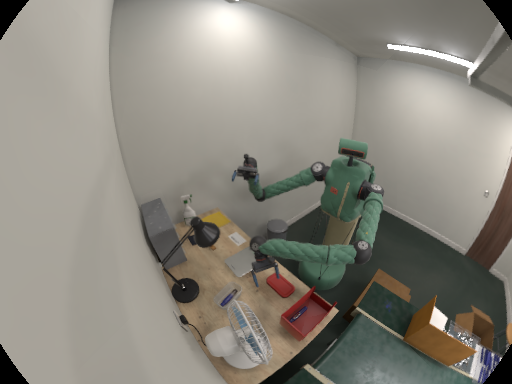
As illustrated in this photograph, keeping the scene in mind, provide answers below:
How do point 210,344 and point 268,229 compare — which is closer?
point 210,344

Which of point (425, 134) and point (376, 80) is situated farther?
point (376, 80)

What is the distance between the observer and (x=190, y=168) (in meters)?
1.328

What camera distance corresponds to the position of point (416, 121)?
1.859 metres

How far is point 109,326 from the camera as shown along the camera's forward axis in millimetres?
116

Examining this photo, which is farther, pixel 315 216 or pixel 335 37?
pixel 315 216

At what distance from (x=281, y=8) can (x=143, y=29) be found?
1.223 m

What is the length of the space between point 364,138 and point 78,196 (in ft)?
11.673

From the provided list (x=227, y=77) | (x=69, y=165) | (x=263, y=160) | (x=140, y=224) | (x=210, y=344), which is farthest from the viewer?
(x=263, y=160)

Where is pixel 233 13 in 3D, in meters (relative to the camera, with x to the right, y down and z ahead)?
(-0.181, -1.438, 0.922)

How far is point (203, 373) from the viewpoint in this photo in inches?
12.46

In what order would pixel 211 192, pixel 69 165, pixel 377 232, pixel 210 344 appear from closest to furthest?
pixel 69 165 → pixel 210 344 → pixel 211 192 → pixel 377 232

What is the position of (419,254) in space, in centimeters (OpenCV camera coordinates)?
(246.6, 94.3, 178.3)

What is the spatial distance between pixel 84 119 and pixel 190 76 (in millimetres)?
1001

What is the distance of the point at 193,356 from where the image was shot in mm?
374

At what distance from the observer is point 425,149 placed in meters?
1.880

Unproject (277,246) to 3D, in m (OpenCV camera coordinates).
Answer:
(0.098, 0.248, 0.787)

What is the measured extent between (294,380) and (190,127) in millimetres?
1652

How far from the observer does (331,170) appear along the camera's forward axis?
4.087ft

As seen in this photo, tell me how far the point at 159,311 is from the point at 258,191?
112.2 centimetres

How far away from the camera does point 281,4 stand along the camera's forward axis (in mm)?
947

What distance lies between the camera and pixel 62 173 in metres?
0.140

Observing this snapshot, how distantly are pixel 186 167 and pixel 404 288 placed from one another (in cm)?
233.3
